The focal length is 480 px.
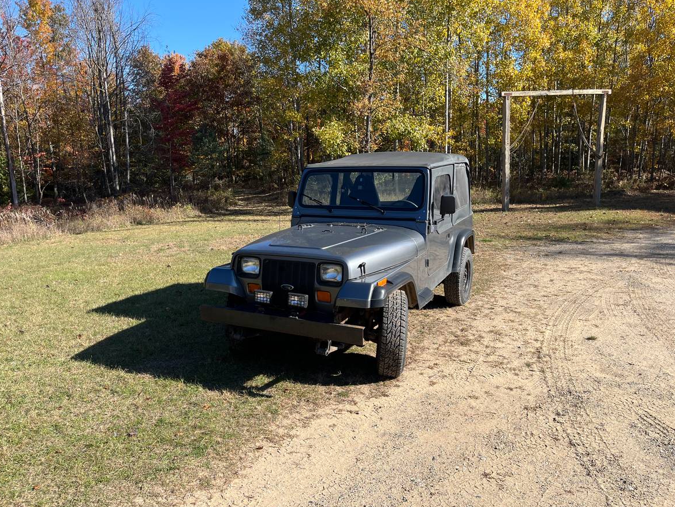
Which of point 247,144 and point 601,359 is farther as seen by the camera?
point 247,144

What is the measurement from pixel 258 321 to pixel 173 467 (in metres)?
1.42

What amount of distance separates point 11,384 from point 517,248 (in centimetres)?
992

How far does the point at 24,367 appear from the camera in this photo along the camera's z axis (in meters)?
4.97

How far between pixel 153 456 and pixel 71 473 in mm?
509

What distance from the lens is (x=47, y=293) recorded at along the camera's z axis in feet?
25.6

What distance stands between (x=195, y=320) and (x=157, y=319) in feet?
1.65

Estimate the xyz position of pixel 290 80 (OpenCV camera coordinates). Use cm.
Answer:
(-228, -834, 2341)

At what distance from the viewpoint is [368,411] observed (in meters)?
4.07

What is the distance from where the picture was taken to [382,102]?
18.9 metres

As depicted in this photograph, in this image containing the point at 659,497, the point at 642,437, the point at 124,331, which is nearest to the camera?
the point at 659,497

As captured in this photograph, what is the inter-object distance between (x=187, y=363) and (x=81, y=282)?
15.0 feet

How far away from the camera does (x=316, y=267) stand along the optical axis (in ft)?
14.0

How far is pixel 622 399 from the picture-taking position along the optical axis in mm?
4100

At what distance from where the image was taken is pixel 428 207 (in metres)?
5.35

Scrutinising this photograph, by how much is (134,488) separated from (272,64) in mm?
22939

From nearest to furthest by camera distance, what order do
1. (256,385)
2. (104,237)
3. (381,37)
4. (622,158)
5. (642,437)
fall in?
(642,437) < (256,385) < (104,237) < (381,37) < (622,158)

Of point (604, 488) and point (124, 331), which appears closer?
point (604, 488)

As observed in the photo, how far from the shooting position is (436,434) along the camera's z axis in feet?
12.1

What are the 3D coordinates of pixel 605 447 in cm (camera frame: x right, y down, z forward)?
(191, 138, 344)

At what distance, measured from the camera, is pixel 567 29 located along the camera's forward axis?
25847mm

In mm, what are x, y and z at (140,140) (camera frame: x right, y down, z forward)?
(-11622, -6649, 28675)

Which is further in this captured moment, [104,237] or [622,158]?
[622,158]
